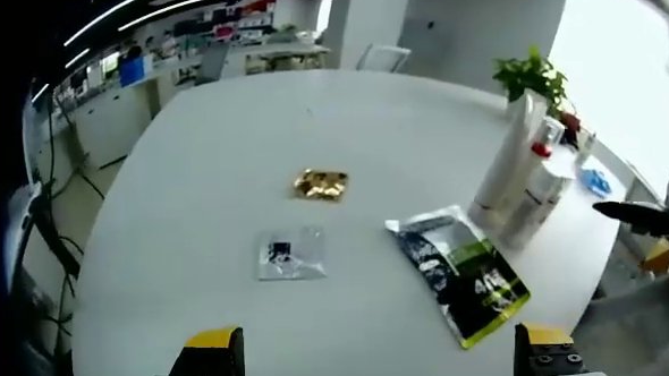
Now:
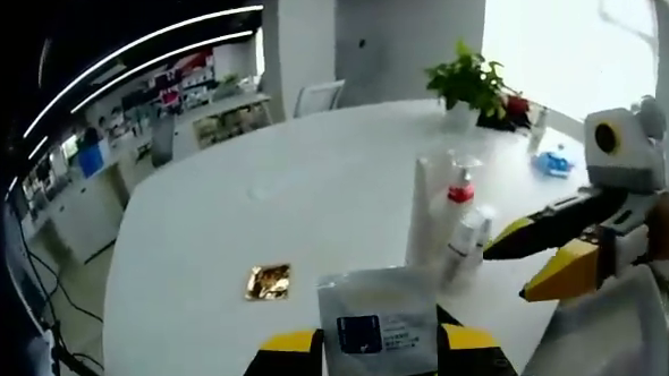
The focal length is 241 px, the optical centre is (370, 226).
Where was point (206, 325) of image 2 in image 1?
[232, 214]
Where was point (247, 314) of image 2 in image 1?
[287, 210]
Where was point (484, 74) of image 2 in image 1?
[549, 81]
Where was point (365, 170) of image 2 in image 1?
[429, 124]
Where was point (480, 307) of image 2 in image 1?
[533, 269]
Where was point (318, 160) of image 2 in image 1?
[381, 104]
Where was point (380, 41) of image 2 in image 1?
[449, 27]
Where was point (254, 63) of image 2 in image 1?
[315, 20]
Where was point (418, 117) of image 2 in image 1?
[480, 102]
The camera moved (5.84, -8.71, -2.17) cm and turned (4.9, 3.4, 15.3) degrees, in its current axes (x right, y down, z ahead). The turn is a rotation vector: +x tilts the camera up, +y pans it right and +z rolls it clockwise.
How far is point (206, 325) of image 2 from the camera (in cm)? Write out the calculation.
Match in image 1: (232, 214)
Lens distortion: too large to triangulate
Depth: about 25.7 cm
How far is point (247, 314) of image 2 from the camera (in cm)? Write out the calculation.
Match in image 1: (287, 210)
Lens distortion: too large to triangulate
Depth: about 27.9 cm
